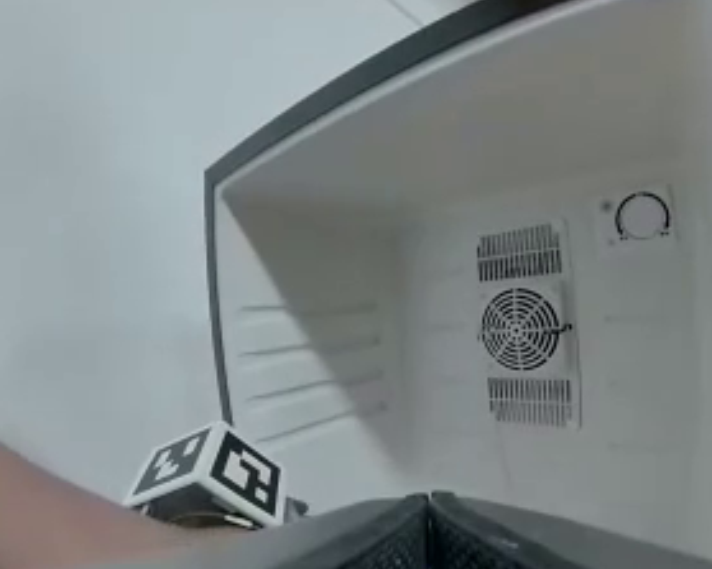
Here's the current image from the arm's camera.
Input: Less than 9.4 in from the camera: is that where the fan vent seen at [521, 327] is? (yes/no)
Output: no
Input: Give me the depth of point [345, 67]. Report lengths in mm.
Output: 930 mm from the camera.
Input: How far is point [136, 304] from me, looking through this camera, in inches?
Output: Roughly 22.0 in.
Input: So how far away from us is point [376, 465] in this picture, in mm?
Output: 414 mm.
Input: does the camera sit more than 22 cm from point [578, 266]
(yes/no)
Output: yes
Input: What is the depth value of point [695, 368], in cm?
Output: Roughly 22.0 cm from the viewpoint.
